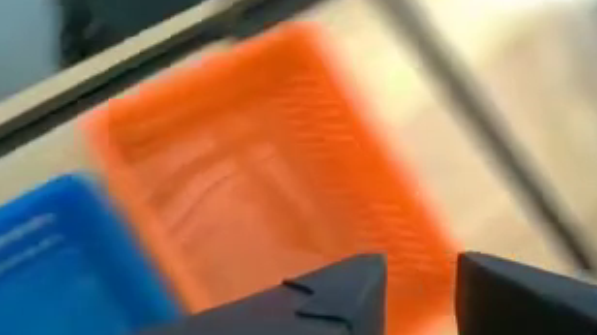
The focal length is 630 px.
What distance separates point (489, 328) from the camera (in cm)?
8.3

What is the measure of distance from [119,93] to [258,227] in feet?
0.399

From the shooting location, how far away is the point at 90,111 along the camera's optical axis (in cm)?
36.2

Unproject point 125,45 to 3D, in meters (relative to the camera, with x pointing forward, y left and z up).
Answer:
(0.393, 0.104, 0.074)

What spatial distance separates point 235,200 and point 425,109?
0.184 m

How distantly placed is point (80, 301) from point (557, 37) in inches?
17.06

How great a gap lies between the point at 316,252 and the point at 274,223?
0.092 feet

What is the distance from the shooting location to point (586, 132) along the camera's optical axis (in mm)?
502

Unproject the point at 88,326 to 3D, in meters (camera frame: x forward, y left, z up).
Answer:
(0.289, 0.093, -0.071)

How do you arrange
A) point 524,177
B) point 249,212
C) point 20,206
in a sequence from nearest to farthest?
point 20,206 → point 249,212 → point 524,177

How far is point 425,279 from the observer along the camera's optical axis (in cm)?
31.5

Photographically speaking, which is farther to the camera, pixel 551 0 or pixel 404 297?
pixel 551 0

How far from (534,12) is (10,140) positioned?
1.357 feet

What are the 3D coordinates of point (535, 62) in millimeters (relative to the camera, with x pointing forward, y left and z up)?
(507, -198, 87)

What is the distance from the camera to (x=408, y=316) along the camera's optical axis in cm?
31.2

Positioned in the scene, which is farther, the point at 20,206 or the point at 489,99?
the point at 489,99

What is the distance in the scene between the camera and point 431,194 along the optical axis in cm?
43.3

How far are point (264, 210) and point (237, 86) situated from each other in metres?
0.066

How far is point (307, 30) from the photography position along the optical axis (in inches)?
12.61

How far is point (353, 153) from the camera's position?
1.064 ft

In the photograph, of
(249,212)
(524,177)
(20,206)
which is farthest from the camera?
(524,177)

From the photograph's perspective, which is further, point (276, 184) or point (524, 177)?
point (524, 177)

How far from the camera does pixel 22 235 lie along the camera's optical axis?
0.264 m
